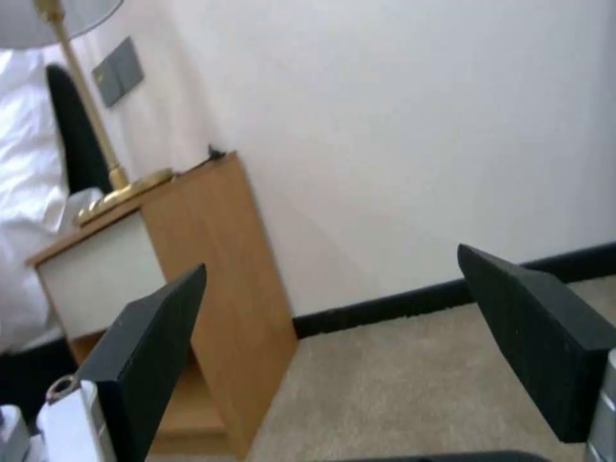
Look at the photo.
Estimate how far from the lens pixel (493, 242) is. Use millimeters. 670 millimeters.
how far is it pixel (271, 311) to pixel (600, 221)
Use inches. 27.6 inches.
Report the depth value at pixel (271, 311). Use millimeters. 808 millimeters.
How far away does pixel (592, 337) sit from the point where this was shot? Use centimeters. 7.3 centimeters.
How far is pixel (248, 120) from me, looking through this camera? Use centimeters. 79.9 centimeters.
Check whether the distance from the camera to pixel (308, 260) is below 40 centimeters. No.
